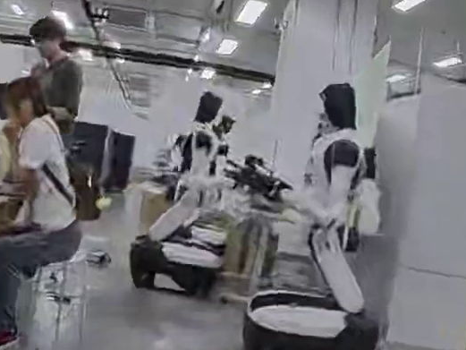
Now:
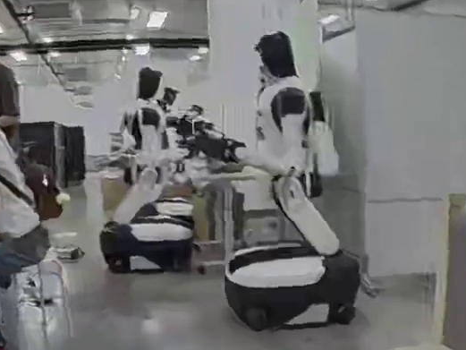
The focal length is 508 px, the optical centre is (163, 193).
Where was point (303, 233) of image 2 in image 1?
[331, 285]
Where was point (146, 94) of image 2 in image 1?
[203, 118]
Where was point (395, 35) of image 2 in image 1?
[459, 107]
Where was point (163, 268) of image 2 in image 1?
[185, 292]
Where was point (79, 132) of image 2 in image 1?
[130, 141]
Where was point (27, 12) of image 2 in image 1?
[102, 14]
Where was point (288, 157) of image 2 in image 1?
[332, 208]
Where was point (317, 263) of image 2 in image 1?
[339, 318]
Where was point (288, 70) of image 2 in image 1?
[348, 122]
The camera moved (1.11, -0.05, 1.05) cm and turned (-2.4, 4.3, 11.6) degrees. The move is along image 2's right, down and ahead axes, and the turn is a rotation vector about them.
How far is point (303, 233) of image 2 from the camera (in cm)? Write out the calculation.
Match in image 1: (331, 285)
Lens distortion: too large to triangulate
Depth: about 263.7 cm
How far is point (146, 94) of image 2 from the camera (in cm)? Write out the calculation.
Match in image 1: (203, 118)
Lens distortion: small
With the camera's turn undone = (203, 118) rotated by (2.4, -4.3, -11.6) degrees = (147, 94)
Parallax in x = 147 - 146 = 1 px, too small to triangulate
Depth: about 385.4 cm
